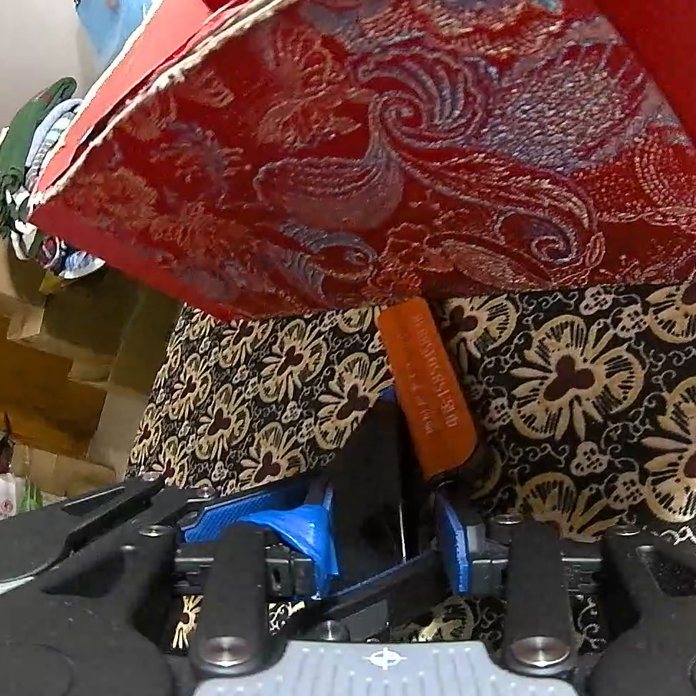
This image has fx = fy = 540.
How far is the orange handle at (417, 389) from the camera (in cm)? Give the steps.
Actual size ≈ 2.0 cm
Edges: (397, 397), (456, 377)
Size in the image = √((456 − 397)² + (397 − 377)²) = 62 px
Distance = focal length × actual size / size in the image = 540 × 2.0 / 62 = 17.4 cm
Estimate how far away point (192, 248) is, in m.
0.187
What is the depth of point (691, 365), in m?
0.128
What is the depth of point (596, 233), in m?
0.125
